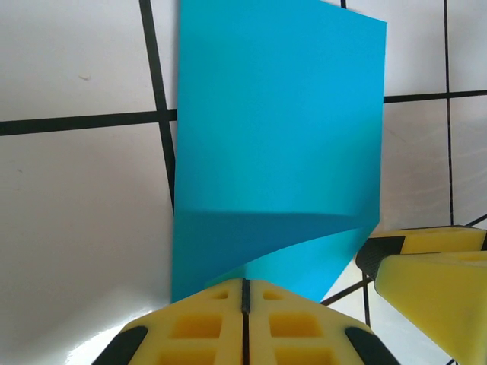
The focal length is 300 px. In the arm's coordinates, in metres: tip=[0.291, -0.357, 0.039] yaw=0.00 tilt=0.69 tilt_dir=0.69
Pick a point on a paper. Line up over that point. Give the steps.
Paper: at (278, 129)
Spot straight below the gripper: (212, 272)
Offset right in the image ≈ 0.029 m
Offset up in the image ≈ 0.055 m
Image right, in the arm's axes = (cos(yaw), sin(yaw)) = (cos(0.00), sin(0.00)) = (1.000, 0.000)
Image up, in the arm's axes = (-sin(yaw), cos(yaw)) = (0.000, 1.000)
Move = offset right · image right + offset up · image up = 0.029 · (1.000, 0.000) + 0.055 · (0.000, 1.000) = (0.029, 0.055) m
Target = tip + move = (0.291, -0.357) + (0.029, 0.055) = (0.320, -0.302) m
Length of the move = √(0.029² + 0.055²) = 0.062 m
Lined up already (within 0.02 m)? 0.062 ≥ 0.02, so no
